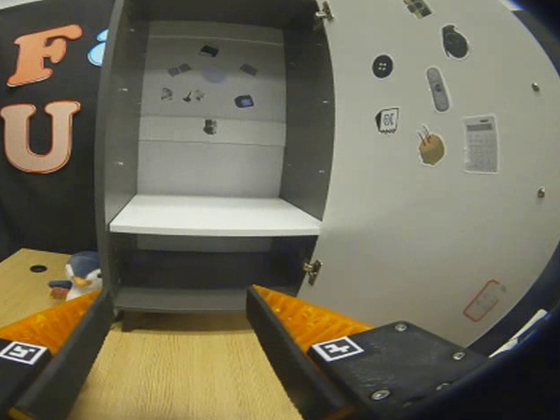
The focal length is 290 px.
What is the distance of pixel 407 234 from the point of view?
12.31 inches

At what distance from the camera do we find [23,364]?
0.046 m

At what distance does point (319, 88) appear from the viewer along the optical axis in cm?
53.8

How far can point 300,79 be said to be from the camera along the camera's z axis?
64.1cm

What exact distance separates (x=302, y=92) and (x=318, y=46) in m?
0.148

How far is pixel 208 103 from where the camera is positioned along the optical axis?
0.701 metres

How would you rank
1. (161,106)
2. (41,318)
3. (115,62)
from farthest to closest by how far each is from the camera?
1. (161,106)
2. (115,62)
3. (41,318)

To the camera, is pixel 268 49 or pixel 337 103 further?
pixel 268 49

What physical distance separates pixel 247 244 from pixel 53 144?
29.72 inches

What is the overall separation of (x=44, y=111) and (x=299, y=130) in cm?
84.0

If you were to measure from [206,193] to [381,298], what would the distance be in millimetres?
567

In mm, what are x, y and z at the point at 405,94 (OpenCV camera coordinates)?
(164, -143, 296)

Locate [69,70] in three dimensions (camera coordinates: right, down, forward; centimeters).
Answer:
(-67.2, -54.3, 65.2)

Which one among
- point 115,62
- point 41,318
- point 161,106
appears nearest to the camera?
point 41,318

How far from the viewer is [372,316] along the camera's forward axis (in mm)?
362

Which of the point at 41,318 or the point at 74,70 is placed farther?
the point at 74,70

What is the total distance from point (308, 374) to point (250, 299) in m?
0.076

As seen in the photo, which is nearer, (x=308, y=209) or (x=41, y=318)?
(x=41, y=318)

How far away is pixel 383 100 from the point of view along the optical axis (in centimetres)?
33.9

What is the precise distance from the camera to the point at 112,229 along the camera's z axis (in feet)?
1.358

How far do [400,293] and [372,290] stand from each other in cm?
6.2

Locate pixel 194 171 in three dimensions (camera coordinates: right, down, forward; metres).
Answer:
(-0.227, -0.117, 0.733)

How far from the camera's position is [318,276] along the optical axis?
1.750 ft
